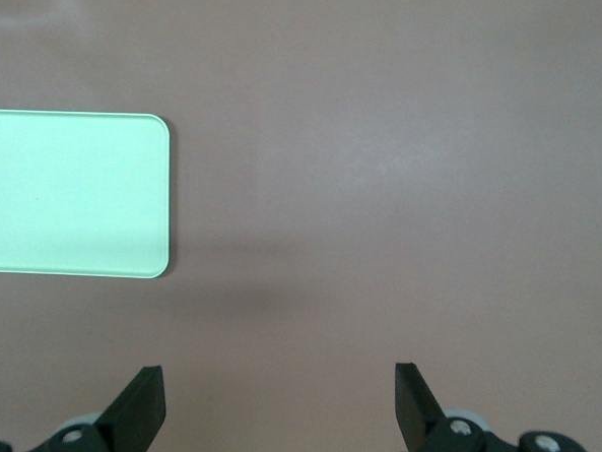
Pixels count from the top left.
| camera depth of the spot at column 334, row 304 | 0.648 metres |
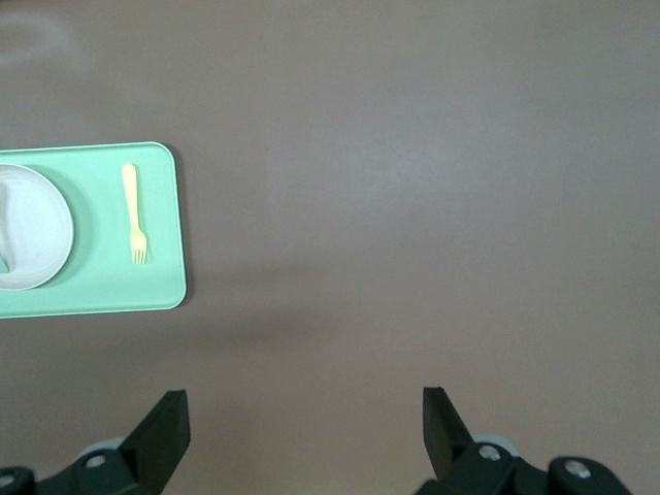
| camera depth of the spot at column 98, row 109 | 0.616 metres |
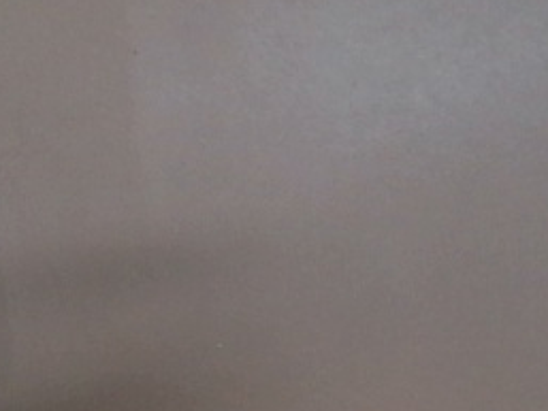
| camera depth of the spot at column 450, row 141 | 0.592 metres |
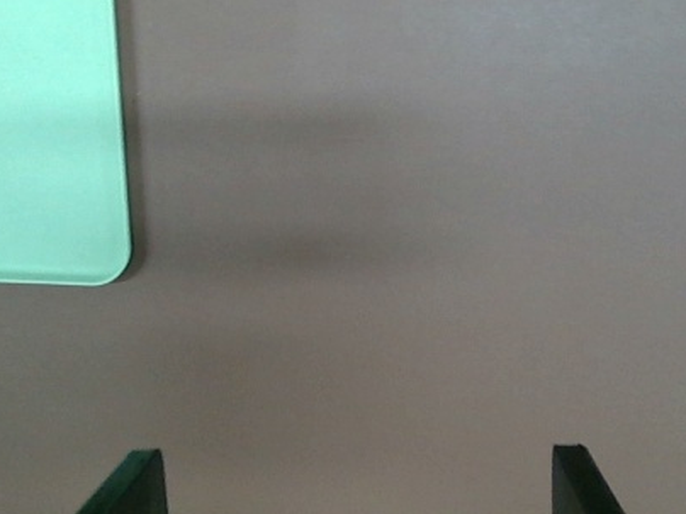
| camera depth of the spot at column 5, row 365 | 0.626 metres |
